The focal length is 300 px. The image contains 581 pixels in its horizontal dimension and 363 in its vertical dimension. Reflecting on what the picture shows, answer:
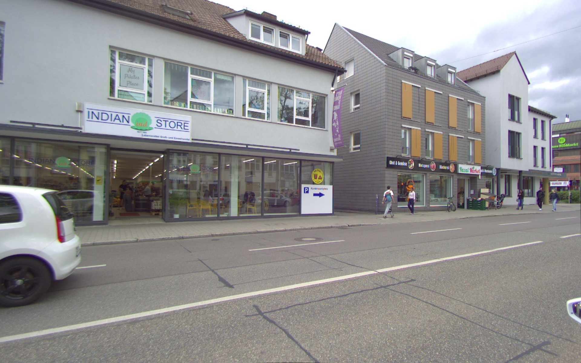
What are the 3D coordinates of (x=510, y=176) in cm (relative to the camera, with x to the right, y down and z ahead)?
(2381, -78, 3251)

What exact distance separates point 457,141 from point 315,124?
40.6 feet

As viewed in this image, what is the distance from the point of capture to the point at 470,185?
2419cm

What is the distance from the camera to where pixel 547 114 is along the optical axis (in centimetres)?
3734

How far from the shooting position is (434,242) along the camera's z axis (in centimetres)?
783

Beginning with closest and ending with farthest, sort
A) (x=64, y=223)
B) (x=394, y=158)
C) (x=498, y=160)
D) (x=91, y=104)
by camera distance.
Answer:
(x=64, y=223)
(x=91, y=104)
(x=394, y=158)
(x=498, y=160)

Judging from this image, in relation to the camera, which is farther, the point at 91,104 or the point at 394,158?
the point at 394,158

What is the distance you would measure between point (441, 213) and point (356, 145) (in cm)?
1000

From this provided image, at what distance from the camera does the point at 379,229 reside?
10461 millimetres

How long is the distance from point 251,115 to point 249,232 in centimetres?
646

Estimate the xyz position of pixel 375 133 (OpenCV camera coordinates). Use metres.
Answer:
(5.32, -3.11, 19.19)

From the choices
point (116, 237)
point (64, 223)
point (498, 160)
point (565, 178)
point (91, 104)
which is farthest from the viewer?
point (565, 178)

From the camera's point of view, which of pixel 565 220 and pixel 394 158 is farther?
pixel 394 158

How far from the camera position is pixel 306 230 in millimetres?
10477

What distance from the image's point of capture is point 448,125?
22.2m

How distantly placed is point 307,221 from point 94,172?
27.9 ft

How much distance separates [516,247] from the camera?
719cm

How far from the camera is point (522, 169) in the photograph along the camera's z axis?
32200mm

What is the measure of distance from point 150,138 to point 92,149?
8.09 ft

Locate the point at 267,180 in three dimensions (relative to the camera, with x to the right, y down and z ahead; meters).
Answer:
(-1.63, -0.21, 19.36)

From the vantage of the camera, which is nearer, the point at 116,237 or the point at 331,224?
the point at 116,237

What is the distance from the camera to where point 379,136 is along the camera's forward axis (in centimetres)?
1898

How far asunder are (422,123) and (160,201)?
17.3 m
